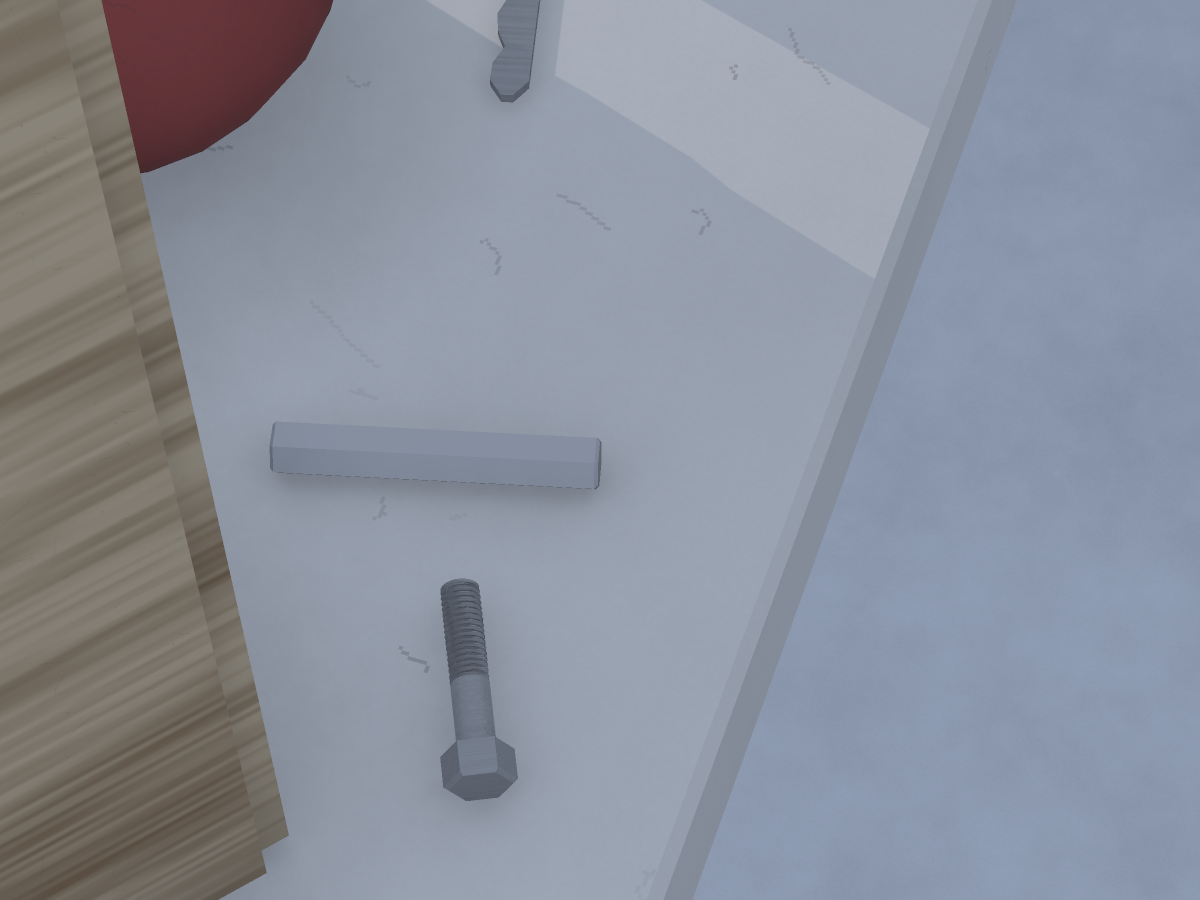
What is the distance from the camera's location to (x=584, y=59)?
0.619 m

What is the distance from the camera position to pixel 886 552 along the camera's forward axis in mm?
1638

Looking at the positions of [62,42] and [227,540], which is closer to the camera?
[62,42]

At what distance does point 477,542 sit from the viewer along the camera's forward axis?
0.572 metres

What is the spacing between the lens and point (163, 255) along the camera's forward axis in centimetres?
60.1

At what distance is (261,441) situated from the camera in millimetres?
583

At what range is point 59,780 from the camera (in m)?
0.492

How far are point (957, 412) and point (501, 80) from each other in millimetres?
1074

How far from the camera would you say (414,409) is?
0.585 meters

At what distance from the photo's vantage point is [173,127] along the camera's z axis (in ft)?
1.880

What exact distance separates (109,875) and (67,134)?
0.158m

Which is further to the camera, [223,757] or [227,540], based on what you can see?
[227,540]

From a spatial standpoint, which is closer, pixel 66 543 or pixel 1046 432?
pixel 66 543

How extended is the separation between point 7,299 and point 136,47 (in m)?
0.157

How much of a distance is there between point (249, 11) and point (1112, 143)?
1.219 meters

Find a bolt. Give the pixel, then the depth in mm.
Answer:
[472, 707], 549 mm

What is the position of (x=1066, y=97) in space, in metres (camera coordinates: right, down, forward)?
(0.216, -0.163, 1.761)

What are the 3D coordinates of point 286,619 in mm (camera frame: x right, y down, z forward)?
(-47, 25, 566)
